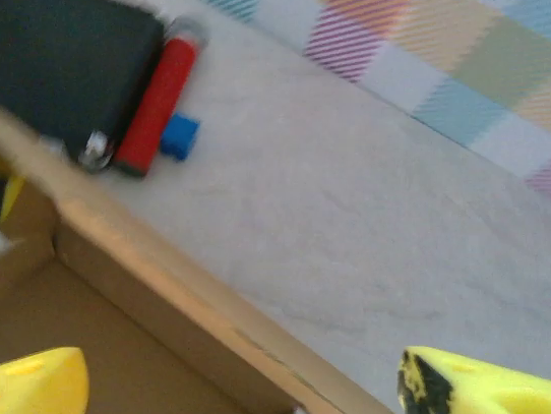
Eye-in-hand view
Prompt: Is the TCP nearer the box located at (198,378) or the red cylinder located at (133,158)? Tell me briefly.
Response: Closer one's the box.

